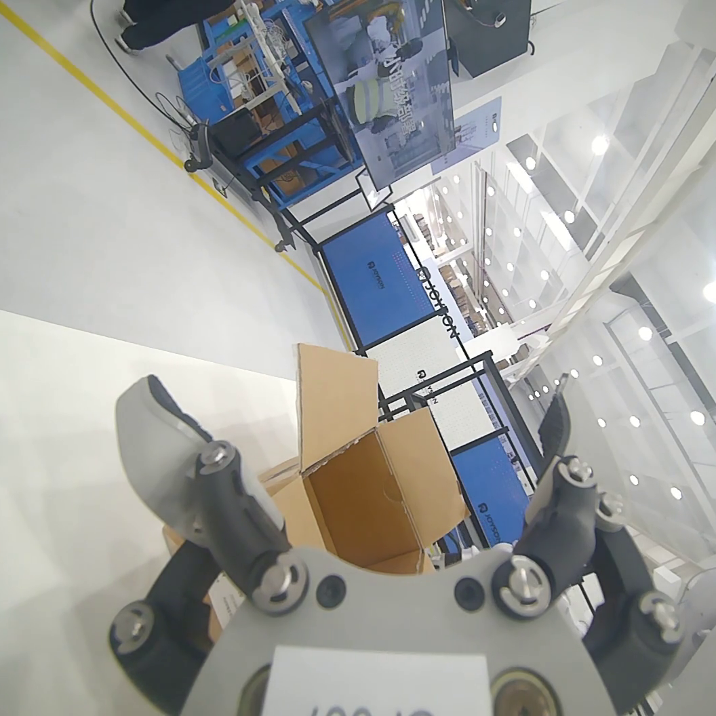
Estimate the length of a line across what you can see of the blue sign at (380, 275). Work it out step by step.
Actual size ≈ 87.2 cm
Edges: (340, 294), (410, 261)
Size in pixels = √((410 − 340)² + (294 − 261)²) = 77 px
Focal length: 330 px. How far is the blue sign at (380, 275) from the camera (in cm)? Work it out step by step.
Distance = focal length × actual size ÷ size in pixels = 330 × 87.2 ÷ 77 = 373.7 cm
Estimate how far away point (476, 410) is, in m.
3.161
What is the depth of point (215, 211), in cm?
204.3
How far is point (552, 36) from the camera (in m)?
2.766
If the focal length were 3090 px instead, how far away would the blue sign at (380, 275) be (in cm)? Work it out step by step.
Distance = focal length × actual size ÷ size in pixels = 3090 × 87.2 ÷ 77 = 3499.3 cm
